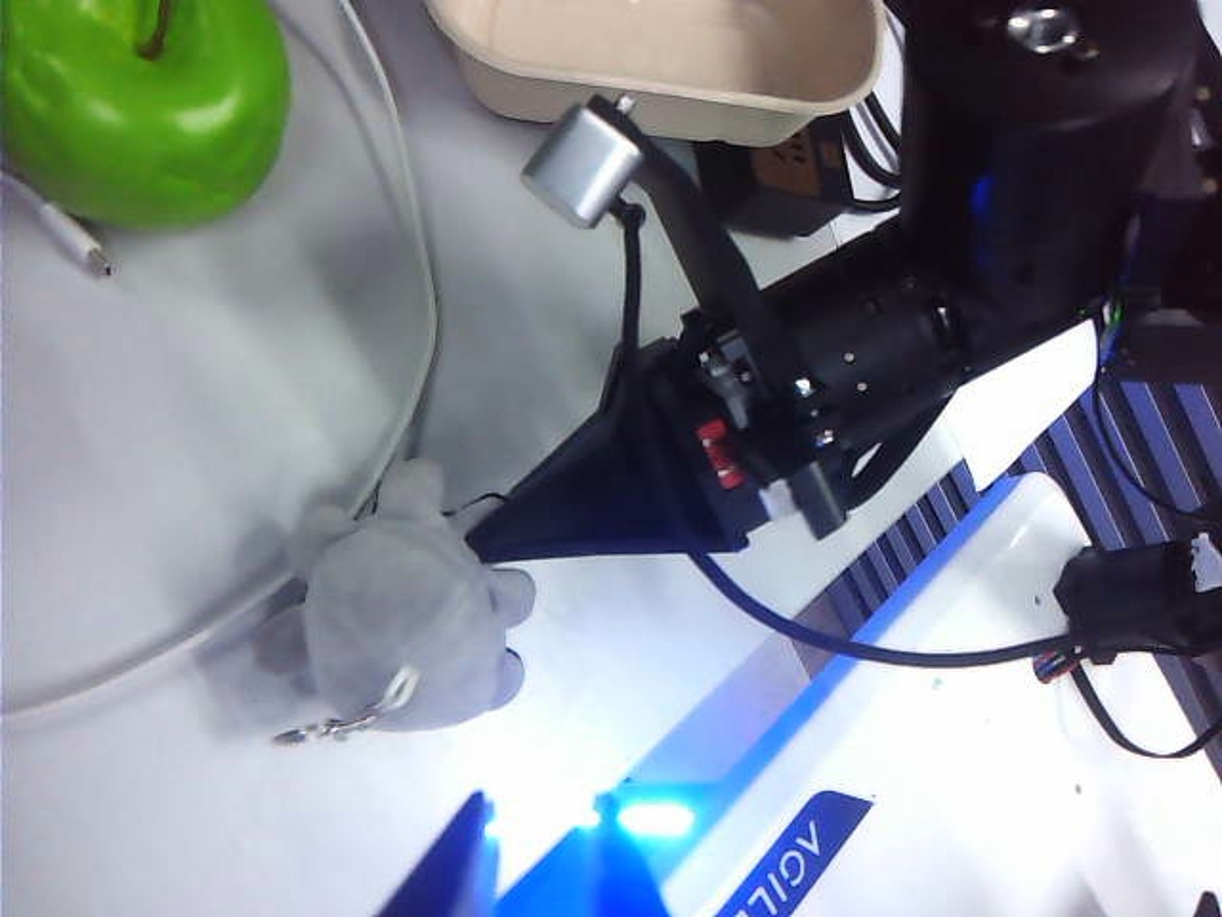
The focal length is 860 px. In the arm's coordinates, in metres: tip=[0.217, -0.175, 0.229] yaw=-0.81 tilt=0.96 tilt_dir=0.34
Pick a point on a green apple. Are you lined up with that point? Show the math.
Green apple: pixel (146, 106)
Going straight down, the gripper lands at: (241, 777)
Offset right in the image ≈ -0.063 m
Offset up in the image ≈ 0.166 m
Image right, in the arm's axes = (cos(yaw), sin(yaw)) = (cos(-0.81), sin(-0.81)) = (0.689, -0.724)
Image up, in the arm's axes = (-sin(yaw), cos(yaw)) = (0.724, 0.689)
Move = offset right × image right + offset up × image up = -0.063 × (0.689, -0.724) + 0.166 × (0.724, 0.689) = (0.077, 0.160) m
New position = tip + move = (0.217, -0.175) + (0.077, 0.160) = (0.294, -0.015) m
Distance to move = √(0.077² + 0.160²) = 0.178 m
Lined up (within 0.02 m)? 0.178 ≥ 0.02, so no
